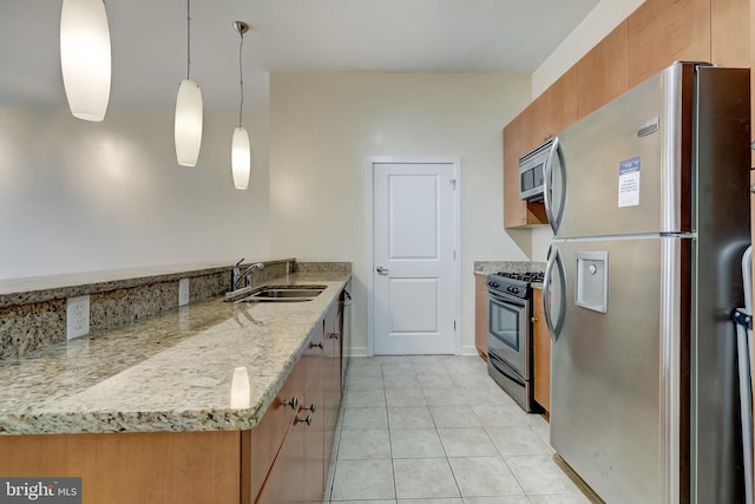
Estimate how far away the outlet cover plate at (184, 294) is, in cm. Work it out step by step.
Opposite edges: (183, 278), (183, 305)
Real size ≈ 12.8 cm
Size in the image = 305 − 278 = 27 px
Focal length ≈ 360 px
Distance = focal length × real size / size in the image = 360 × 12.8 / 27 = 170.7 cm
